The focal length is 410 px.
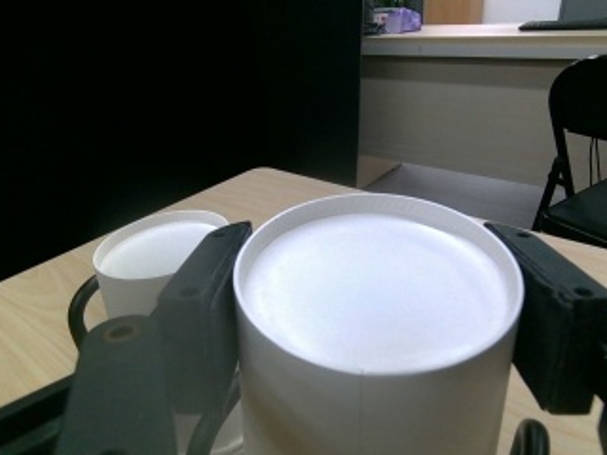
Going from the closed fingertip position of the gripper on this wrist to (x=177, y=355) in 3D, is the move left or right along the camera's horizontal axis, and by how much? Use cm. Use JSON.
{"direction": "left", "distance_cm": 3.8}

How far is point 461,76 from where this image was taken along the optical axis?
1.41 m

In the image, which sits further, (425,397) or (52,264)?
(52,264)

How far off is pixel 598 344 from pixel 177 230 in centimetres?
15.5

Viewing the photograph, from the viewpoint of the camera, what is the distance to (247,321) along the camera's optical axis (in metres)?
0.07

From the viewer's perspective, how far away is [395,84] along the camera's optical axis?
5.181ft

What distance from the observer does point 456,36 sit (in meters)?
1.36

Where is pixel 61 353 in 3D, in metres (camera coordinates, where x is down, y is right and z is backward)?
(0.101, -0.193, -0.343)

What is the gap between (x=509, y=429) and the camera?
0.779 feet

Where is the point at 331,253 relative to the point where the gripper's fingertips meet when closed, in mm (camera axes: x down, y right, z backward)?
(-1, -10, 19)

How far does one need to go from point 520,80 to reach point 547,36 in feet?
0.47

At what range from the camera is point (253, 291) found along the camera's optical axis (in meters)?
0.08

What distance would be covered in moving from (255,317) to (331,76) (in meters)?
1.37

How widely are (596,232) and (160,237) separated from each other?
3.000 feet

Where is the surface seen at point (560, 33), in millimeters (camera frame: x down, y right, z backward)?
(-612, 808, -1235)

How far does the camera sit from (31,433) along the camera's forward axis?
0.06 metres

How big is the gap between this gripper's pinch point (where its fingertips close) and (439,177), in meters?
1.72

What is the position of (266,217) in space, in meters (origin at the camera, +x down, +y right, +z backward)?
(-0.013, -0.045, -0.515)

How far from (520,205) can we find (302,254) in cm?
153.9

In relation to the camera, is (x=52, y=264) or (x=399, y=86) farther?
(x=399, y=86)

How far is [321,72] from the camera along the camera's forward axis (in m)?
1.33

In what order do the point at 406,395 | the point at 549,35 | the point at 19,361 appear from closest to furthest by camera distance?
the point at 406,395
the point at 19,361
the point at 549,35

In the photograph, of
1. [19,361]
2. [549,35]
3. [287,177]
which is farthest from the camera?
[549,35]

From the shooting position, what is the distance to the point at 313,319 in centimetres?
7.6

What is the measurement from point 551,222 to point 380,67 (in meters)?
0.97

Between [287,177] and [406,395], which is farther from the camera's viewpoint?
[287,177]

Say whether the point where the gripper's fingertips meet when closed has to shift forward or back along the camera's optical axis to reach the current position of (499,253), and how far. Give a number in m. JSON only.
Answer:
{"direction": "back", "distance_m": 0.028}
